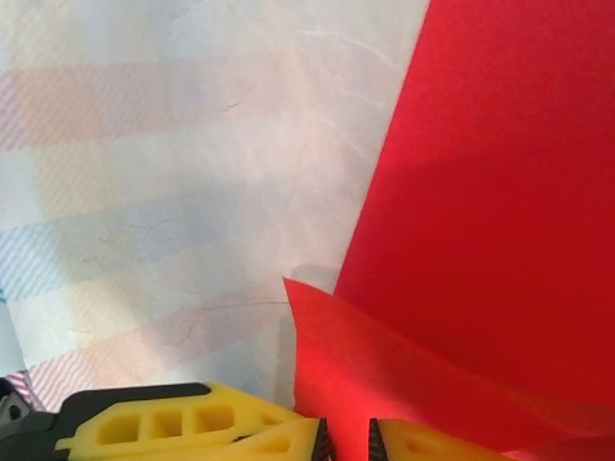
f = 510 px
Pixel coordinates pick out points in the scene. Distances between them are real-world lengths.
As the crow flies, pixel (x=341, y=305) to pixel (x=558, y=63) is 6.8cm.
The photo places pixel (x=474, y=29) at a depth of 7.6cm.
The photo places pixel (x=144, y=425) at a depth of 13.3cm.
